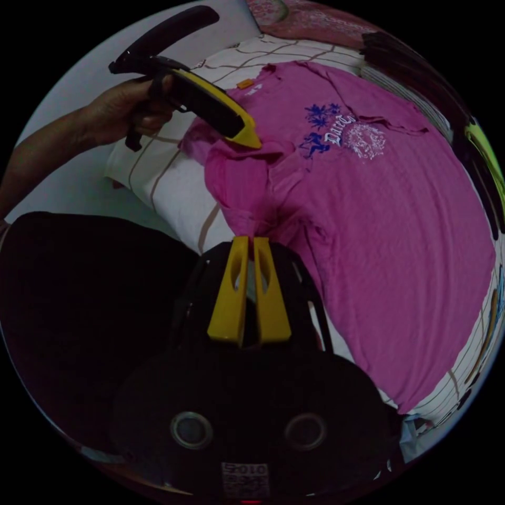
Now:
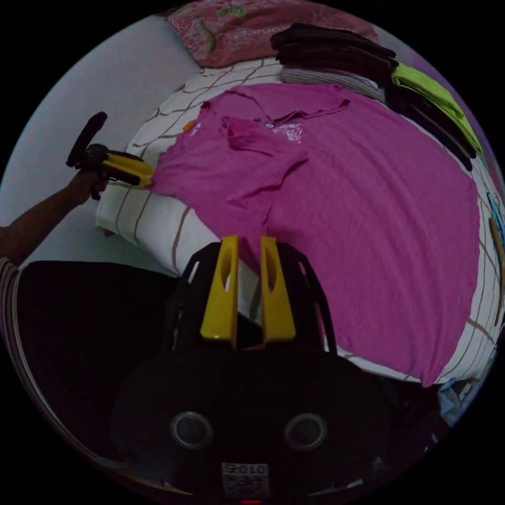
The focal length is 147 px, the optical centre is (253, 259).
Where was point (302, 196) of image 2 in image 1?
[376, 217]
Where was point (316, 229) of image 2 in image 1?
[381, 258]
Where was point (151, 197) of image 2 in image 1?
[181, 154]
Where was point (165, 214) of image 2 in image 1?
[199, 180]
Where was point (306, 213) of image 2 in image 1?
[377, 238]
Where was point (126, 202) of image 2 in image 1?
[146, 154]
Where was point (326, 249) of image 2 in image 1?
[383, 281]
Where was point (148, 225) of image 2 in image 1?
[172, 188]
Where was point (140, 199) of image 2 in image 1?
[165, 153]
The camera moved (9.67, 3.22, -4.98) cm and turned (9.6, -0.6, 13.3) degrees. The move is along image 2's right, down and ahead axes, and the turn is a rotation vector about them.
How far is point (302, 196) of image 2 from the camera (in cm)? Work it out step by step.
In image 1: (376, 217)
Lens distortion: too large to triangulate
Estimated depth ≈ 24.3 cm
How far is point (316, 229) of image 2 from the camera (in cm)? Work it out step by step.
In image 1: (381, 258)
Lens distortion: too large to triangulate
Estimated depth ≈ 23.2 cm
